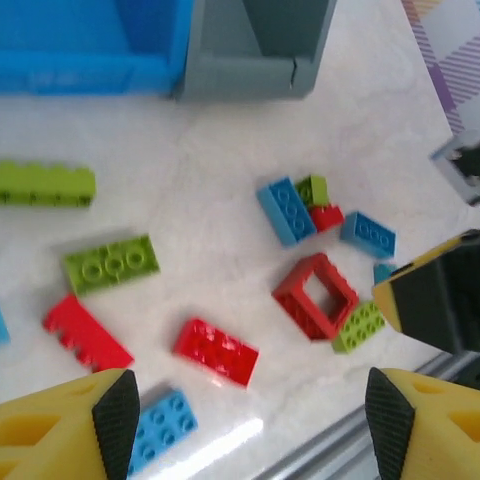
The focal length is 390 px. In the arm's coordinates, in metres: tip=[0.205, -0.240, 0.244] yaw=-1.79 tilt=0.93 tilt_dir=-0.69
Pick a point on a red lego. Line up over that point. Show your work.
Red lego: pixel (100, 352)
Where the gripper would land: (81, 384)
Error right in the picture ≈ 0.004 m
Error up in the picture ≈ 0.020 m
Picture right, in the arm's axes = (cos(yaw), sin(yaw)) = (cos(-1.79), sin(-1.79)) = (-0.217, -0.976)
Picture up, in the arm's axes = (-sin(yaw), cos(yaw)) = (0.976, -0.217)
Move = error right × picture right + error up × picture up = 0.004 × (-0.217, -0.976) + 0.020 × (0.976, -0.217) = (0.019, -0.008) m
New position = tip + move = (0.205, -0.240) + (0.019, -0.008) = (0.224, -0.248) m
Length of the move = √(0.019² + (-0.008)²) = 0.021 m
Lined up before the move (within 0.02 m)? 0.021 ≥ 0.02, so no
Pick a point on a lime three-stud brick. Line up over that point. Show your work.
Lime three-stud brick: pixel (107, 265)
Where the gripper would land: (81, 384)
Error right in the picture ≈ 0.003 m
Error up in the picture ≈ 0.082 m
Picture right, in the arm's axes = (cos(yaw), sin(yaw)) = (cos(-1.79), sin(-1.79)) = (-0.217, -0.976)
Picture up, in the arm's axes = (-sin(yaw), cos(yaw)) = (0.976, -0.217)
Move = error right × picture right + error up × picture up = 0.003 × (-0.217, -0.976) + 0.082 × (0.976, -0.217) = (0.079, -0.021) m
New position = tip + move = (0.205, -0.240) + (0.079, -0.021) = (0.284, -0.261) m
Length of the move = √(0.079² + (-0.021)²) = 0.082 m
Lined up before the move (within 0.02 m)? 0.082 ≥ 0.02, so no
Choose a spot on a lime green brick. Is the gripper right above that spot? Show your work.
Lime green brick: pixel (365, 322)
Where the gripper would land: (81, 384)
Error right in the picture ≈ 0.262 m
Error up in the picture ≈ 0.058 m
Picture right, in the arm's axes = (cos(yaw), sin(yaw)) = (cos(-1.79), sin(-1.79)) = (-0.217, -0.976)
Picture up, in the arm's axes = (-sin(yaw), cos(yaw)) = (0.976, -0.217)
Move = error right × picture right + error up × picture up = 0.262 × (-0.217, -0.976) + 0.058 × (0.976, -0.217) = (0.000, -0.268) m
New position = tip + move = (0.205, -0.240) + (0.000, -0.268) = (0.205, -0.508) m
Length of the move = √(0.000² + (-0.268)²) = 0.268 m
Lined up (within 0.02 m)? 0.268 ≥ 0.02, so no
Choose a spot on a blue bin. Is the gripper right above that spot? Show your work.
Blue bin: pixel (40, 59)
Where the gripper would land: (81, 384)
Error right in the picture ≈ -0.064 m
Error up in the picture ≈ 0.205 m
Picture right, in the arm's axes = (cos(yaw), sin(yaw)) = (cos(-1.79), sin(-1.79)) = (-0.217, -0.976)
Picture up, in the arm's axes = (-sin(yaw), cos(yaw)) = (0.976, -0.217)
Move = error right × picture right + error up × picture up = -0.064 × (-0.217, -0.976) + 0.205 × (0.976, -0.217) = (0.214, 0.018) m
New position = tip + move = (0.205, -0.240) + (0.214, 0.018) = (0.419, -0.222) m
Length of the move = √(0.214² + 0.018²) = 0.215 m
Lined up (within 0.02 m)? 0.215 ≥ 0.02, so no
